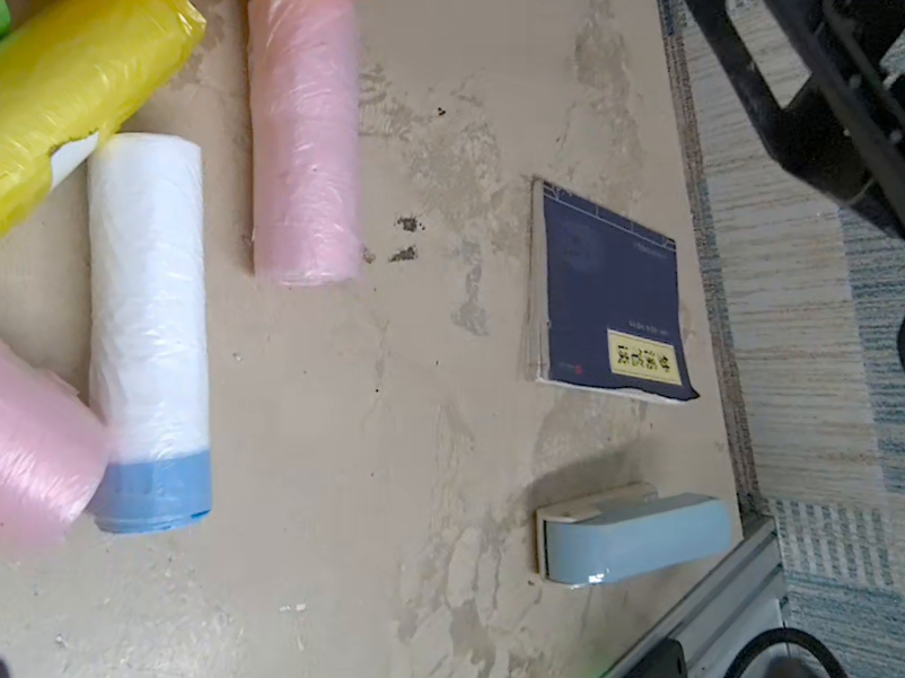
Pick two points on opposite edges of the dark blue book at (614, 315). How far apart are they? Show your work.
Real size ~ 12.8 cm
Opposite edges: (611, 391), (619, 215)
Size in the image = sqrt((619 - 611)**2 + (391 - 215)**2) = 176 px
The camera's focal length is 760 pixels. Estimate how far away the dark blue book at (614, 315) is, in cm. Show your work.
Depth = focal length * real size / size in the image = 760 * 12.8 / 176 = 55.3 cm
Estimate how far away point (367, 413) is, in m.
0.40
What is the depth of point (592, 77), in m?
0.59
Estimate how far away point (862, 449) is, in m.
0.65
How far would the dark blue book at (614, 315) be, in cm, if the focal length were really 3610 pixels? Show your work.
Depth = focal length * real size / size in the image = 3610 * 12.8 / 176 = 262.5 cm
